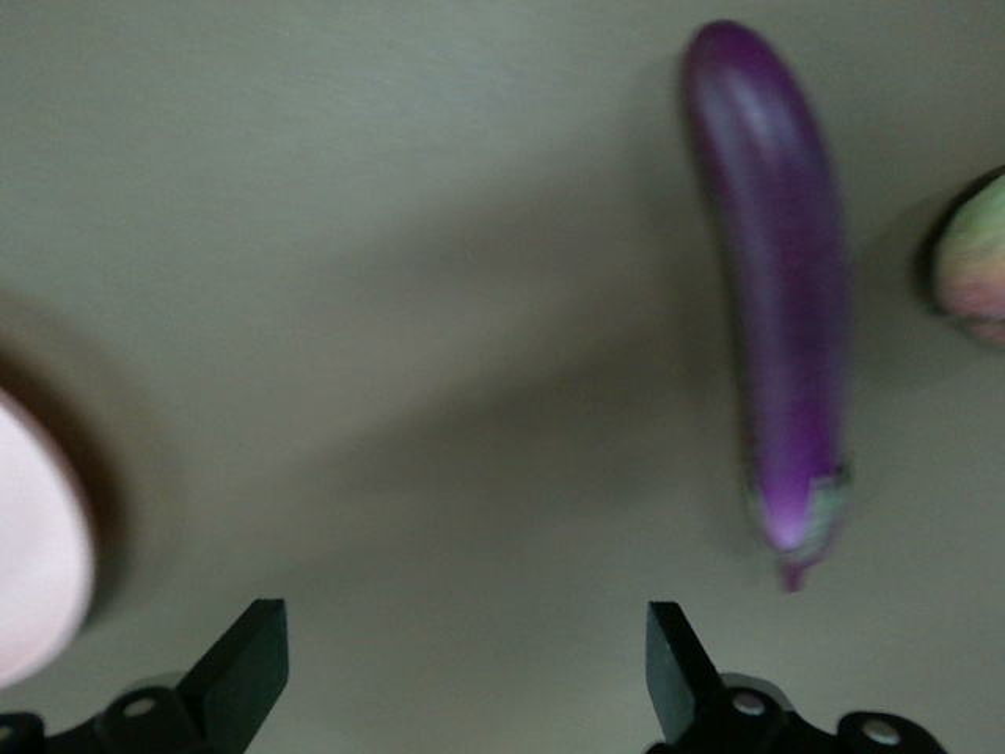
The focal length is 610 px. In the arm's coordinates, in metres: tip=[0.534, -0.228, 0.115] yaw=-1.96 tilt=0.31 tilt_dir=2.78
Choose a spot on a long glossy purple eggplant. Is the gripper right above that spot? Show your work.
Long glossy purple eggplant: at (762, 156)
Going straight down, the gripper lands at: (481, 416)
Error right in the picture ~ 0.103 m
Error up in the picture ~ 0.112 m
Picture right, in the arm's axes = (cos(yaw), sin(yaw)) = (cos(-1.96), sin(-1.96)) = (-0.379, -0.925)
Picture up, in the arm's axes = (-sin(yaw), cos(yaw)) = (0.925, -0.379)
Move = error right * picture right + error up * picture up = 0.103 * (-0.379, -0.925) + 0.112 * (0.925, -0.379) = (0.065, -0.138) m
New position = tip + move = (0.534, -0.228) + (0.065, -0.138) = (0.599, -0.366) m
Distance to move = sqrt(0.065**2 + (-0.138)**2) = 0.153 m
Lined up (within 0.02 m)? 0.153 >= 0.02, so no
